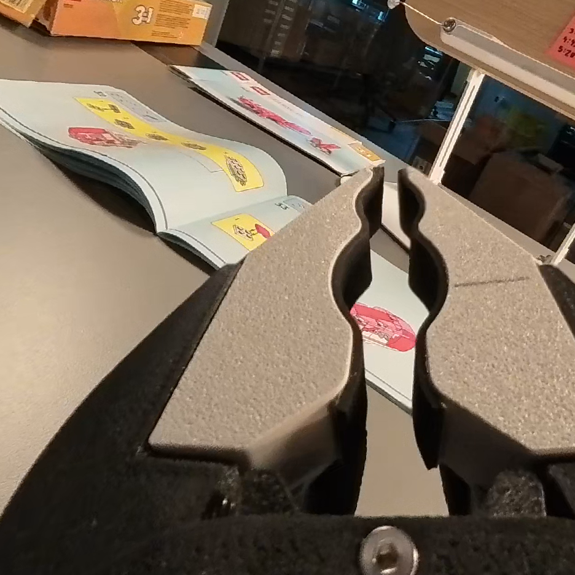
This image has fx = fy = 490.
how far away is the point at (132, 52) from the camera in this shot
55.4 cm
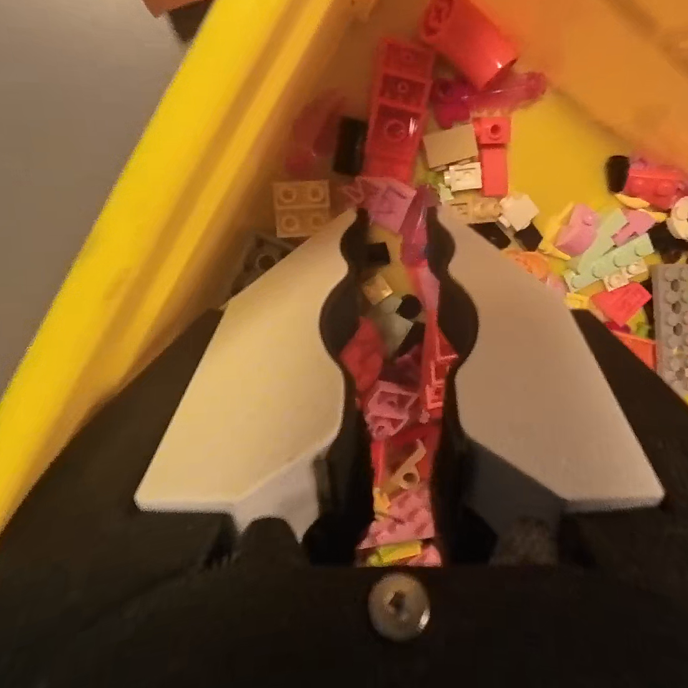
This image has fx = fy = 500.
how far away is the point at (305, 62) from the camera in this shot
8.6 cm
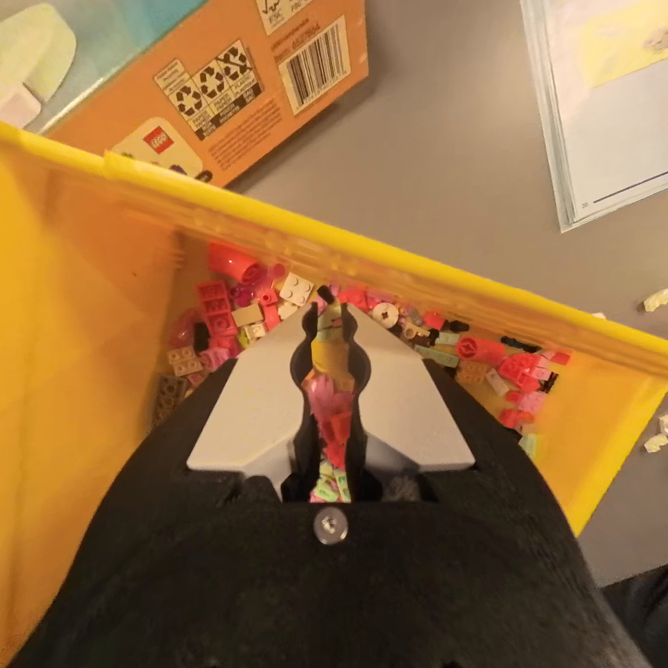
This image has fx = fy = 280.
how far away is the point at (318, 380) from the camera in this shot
17.9 cm
